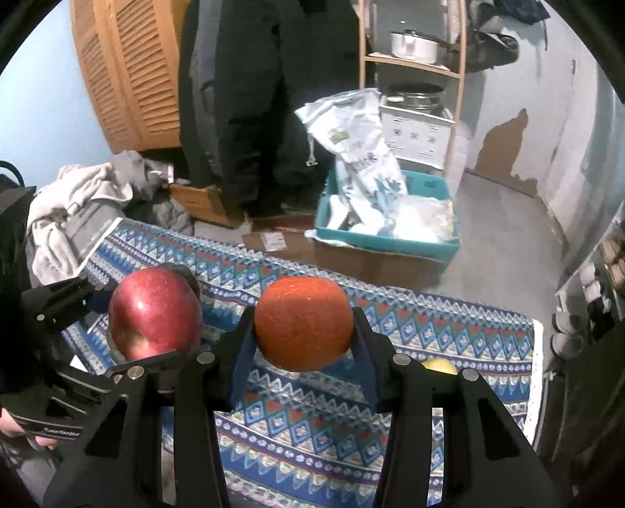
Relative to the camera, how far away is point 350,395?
30.8cm

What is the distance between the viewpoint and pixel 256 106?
0.477 metres

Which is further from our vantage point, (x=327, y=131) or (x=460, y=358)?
(x=327, y=131)

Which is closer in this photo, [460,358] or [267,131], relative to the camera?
[460,358]

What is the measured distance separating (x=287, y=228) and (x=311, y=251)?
0.434 feet

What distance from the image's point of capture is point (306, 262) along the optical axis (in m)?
0.865

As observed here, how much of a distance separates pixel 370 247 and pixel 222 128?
1.471 ft

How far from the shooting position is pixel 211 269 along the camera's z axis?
1.529 feet

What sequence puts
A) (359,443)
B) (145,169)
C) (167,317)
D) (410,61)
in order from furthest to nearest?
(145,169)
(410,61)
(359,443)
(167,317)

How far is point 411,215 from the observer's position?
51.8 cm

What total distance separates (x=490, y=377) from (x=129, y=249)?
85.0 centimetres

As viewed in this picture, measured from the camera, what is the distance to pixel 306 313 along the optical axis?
0.090 metres

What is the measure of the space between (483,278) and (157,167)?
149.2cm

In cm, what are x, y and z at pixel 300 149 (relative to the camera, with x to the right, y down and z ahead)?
(-0.4, -27.1, 59.7)

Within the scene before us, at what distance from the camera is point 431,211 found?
489mm

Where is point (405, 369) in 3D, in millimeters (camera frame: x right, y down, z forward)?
(34, 39, 69)

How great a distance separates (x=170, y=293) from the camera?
0.128 meters

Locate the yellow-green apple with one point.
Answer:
[440, 365]

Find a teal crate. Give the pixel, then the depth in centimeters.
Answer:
[391,242], 50.2 centimeters
